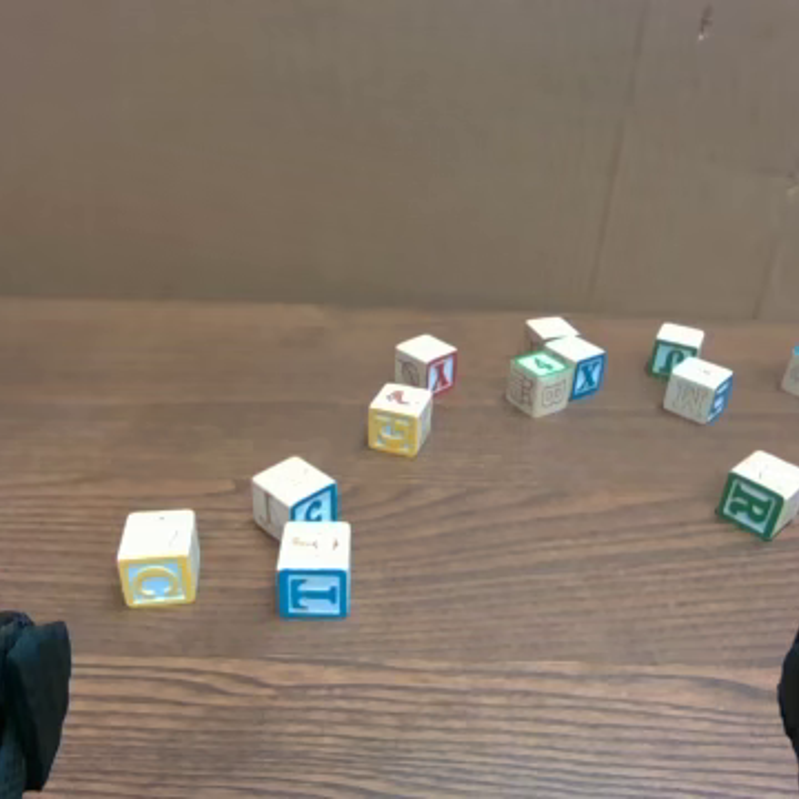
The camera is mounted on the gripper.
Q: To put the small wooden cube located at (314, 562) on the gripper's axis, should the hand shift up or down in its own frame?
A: Go down.
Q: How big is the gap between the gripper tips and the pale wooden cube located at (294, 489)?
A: Around 256mm, I'd say.
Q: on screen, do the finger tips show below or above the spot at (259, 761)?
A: The finger tips appear above the spot at (259, 761) in the image.
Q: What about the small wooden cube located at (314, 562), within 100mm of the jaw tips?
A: nope
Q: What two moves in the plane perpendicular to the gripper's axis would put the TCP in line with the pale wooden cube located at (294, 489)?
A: The gripper should go 50mm left and 118mm down.
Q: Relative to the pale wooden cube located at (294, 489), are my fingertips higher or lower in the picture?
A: The fingertips are lower in the picture.
